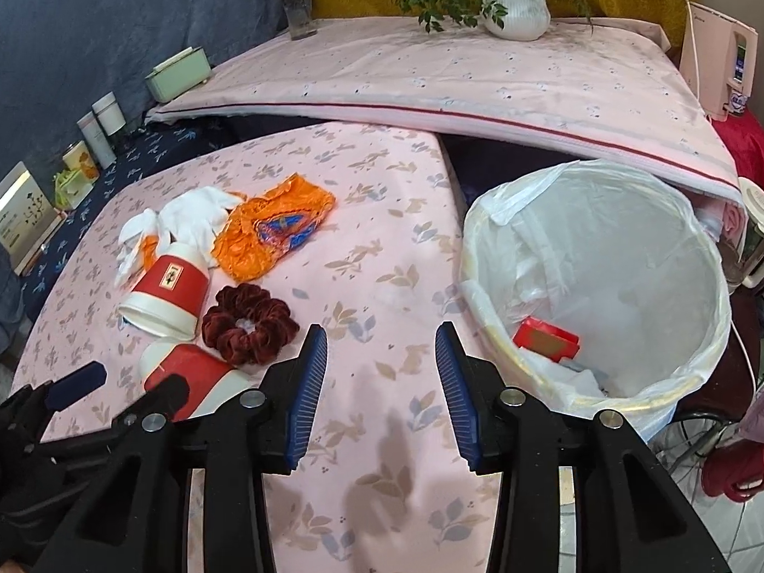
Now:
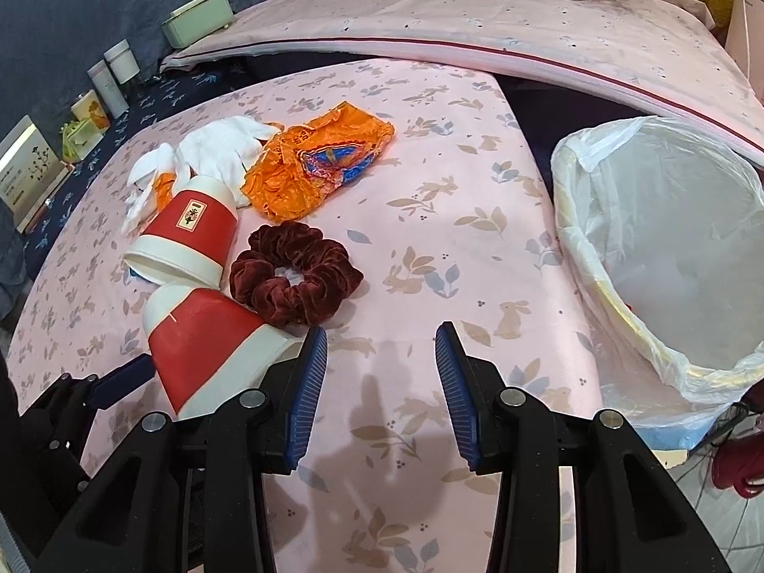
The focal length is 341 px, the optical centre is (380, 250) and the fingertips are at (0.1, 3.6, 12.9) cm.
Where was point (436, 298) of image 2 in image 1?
[356, 342]
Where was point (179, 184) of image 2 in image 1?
[161, 247]
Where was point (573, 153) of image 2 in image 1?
[484, 211]
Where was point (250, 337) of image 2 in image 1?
[220, 381]
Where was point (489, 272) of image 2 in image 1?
[400, 321]
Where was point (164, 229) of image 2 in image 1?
[150, 288]
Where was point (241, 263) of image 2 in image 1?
[209, 317]
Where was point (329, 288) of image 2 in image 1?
[271, 337]
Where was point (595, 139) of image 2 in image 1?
[510, 194]
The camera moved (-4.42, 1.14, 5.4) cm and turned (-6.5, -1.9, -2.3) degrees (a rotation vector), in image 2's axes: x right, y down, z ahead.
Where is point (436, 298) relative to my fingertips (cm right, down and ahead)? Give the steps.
Match in image 1: (356, 342)
Lens distortion: small
With the camera's turn undone = (356, 342) rotated by (6.5, 1.9, 2.3) degrees = (365, 301)
Disparity in x = 365 - 436 = -71 px
Pixels from centre = 365 - 380 = -15 px
Depth = (focal length * move right - pixels from centre * move ahead) / disparity = (341 * (-4.42) - (-15) * 5.4) / (-71) = (-1507.22 - (-81)) / (-71) = -1426.22 / (-71) = 20.1 cm
Right of the camera = (x - centre x) * depth / focal length = (436 - 380) * 20.1 / 341 = 3.3 cm
Down from the camera = (y - centre y) * depth / focal length = (298 - 250) * 20.1 / 341 = 2.8 cm
Offset = (right, down, depth) - fingertips = (3.3, 2.8, 20.1) - (0.1, 3.6, 12.9) = (3.2, -0.8, 7.2) cm
Between the fingers? no
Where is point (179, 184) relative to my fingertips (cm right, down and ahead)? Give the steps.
Match in image 1: (161, 247)
Lens distortion: too large to triangulate
Depth ~ 27.9 cm
Right of the camera ~ -19.1 cm
Down from the camera ~ -6.3 cm
Offset = (right, down, depth) - fingertips = (-19.1, -6.3, 27.9) - (0.1, 3.6, 12.9) = (-19.2, -9.9, 15.0) cm
Between the fingers? no
